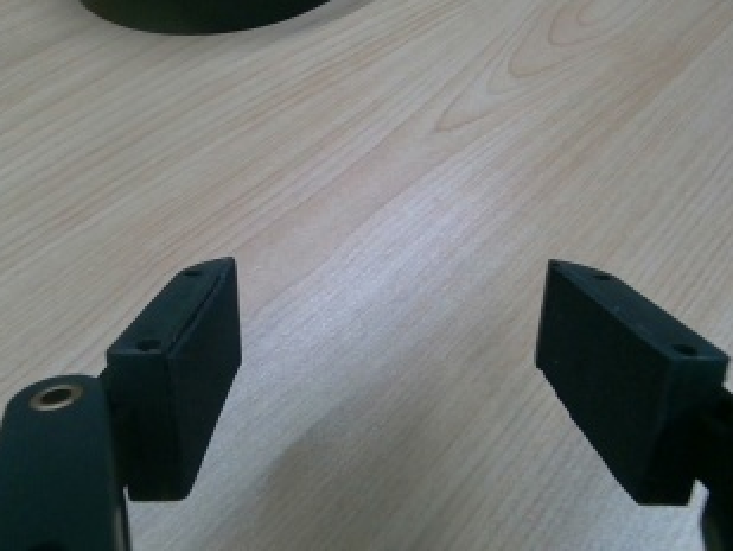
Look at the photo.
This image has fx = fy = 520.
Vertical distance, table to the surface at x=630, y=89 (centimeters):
0.0
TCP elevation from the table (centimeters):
2.6
